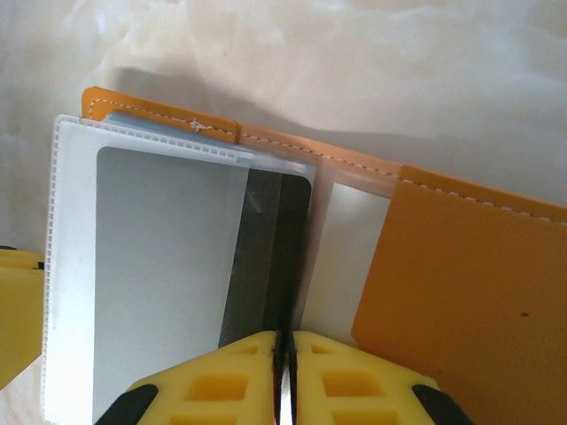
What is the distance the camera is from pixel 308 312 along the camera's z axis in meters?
0.093

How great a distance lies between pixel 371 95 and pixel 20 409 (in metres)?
0.226

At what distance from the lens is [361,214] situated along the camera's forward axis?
83mm

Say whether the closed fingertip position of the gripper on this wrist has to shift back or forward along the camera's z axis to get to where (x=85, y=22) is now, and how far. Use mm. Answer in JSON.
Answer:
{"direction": "forward", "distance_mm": 29}

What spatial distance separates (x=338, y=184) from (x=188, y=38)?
6.4 cm

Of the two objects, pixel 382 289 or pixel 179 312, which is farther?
pixel 179 312

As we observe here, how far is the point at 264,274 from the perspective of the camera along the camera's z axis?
0.296 feet

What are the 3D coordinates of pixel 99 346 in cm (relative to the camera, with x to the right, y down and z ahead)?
(-5.5, 3.9, 10.3)

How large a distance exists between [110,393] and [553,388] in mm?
113

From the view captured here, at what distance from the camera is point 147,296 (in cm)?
9.9

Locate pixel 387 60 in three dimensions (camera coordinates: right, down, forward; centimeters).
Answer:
(2.3, -3.5, 7.8)

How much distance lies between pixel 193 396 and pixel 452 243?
0.188 ft

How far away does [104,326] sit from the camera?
0.334ft

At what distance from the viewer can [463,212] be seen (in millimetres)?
65

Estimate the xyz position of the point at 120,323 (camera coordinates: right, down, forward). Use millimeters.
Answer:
(-47, 31, 101)

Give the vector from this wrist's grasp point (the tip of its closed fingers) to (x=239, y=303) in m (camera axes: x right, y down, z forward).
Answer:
(-0.012, -0.012, 0.000)

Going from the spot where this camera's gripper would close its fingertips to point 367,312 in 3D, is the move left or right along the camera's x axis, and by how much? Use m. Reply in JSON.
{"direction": "right", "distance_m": 0.018}

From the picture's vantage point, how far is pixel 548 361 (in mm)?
61

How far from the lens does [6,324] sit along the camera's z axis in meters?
0.099

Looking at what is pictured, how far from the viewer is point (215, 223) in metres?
0.092

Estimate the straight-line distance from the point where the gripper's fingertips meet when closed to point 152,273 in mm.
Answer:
42

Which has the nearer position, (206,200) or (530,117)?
(530,117)

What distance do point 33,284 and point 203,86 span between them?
0.080 metres

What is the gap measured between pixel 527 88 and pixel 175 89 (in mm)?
91

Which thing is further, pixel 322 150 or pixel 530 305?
pixel 322 150
